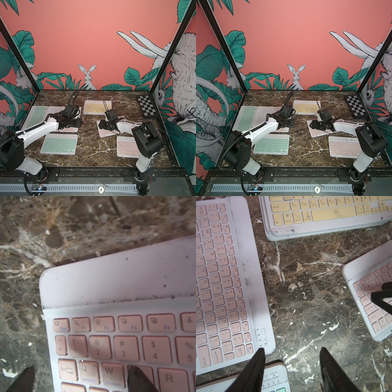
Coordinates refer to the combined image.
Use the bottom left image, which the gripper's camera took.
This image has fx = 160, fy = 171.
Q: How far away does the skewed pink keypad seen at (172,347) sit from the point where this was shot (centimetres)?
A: I'd say 9.2cm.
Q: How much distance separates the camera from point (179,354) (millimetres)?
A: 91mm from the camera.
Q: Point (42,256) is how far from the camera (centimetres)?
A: About 12.1cm.
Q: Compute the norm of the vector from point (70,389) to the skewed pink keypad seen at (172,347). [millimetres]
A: Estimated: 76mm.
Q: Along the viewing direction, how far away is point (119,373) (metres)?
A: Close to 0.102m.
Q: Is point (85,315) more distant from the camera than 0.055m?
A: yes
